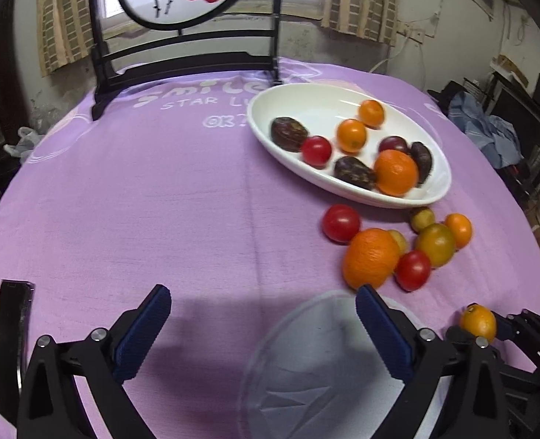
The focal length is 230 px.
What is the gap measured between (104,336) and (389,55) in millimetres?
1311

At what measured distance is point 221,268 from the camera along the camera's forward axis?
0.500 feet

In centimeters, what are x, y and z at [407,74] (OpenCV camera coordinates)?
(74.7, -78.2, 86.6)

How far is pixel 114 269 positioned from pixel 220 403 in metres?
0.122

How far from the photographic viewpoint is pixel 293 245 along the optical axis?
168mm

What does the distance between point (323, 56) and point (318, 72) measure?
641 millimetres

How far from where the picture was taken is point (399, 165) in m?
0.178

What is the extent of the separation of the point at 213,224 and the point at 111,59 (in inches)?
16.44

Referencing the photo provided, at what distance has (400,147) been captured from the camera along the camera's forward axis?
20.3cm

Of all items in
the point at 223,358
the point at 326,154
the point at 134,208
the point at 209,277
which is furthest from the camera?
the point at 326,154

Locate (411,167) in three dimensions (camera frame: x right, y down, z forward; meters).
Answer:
(0.132, -0.049, 0.179)

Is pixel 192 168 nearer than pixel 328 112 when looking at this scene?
Yes

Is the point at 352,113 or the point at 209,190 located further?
the point at 352,113

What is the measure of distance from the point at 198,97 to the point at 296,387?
374mm

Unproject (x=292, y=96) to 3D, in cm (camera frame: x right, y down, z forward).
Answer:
(3.3, -17.6, 29.0)

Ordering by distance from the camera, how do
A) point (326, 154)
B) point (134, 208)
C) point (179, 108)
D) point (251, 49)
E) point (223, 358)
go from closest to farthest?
point (223, 358), point (134, 208), point (326, 154), point (179, 108), point (251, 49)

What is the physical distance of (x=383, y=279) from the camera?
5.02 inches

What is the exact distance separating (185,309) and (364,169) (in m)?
0.178

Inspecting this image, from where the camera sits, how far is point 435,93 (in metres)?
0.839

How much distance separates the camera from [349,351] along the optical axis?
0.123 metres

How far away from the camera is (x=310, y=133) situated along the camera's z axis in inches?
10.16

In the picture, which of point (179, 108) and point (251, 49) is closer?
point (179, 108)

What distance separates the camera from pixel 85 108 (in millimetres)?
307
